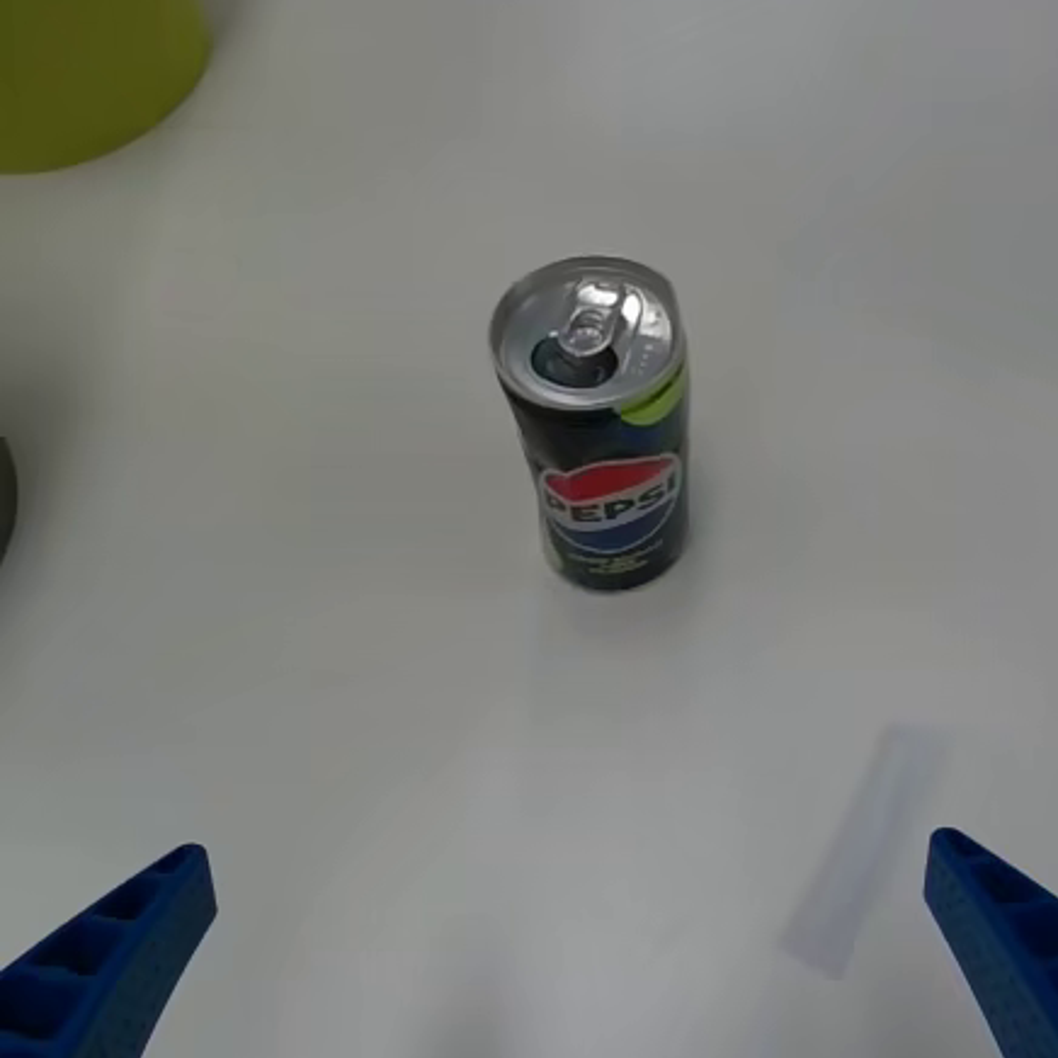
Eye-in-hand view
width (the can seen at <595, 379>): 5 centimetres
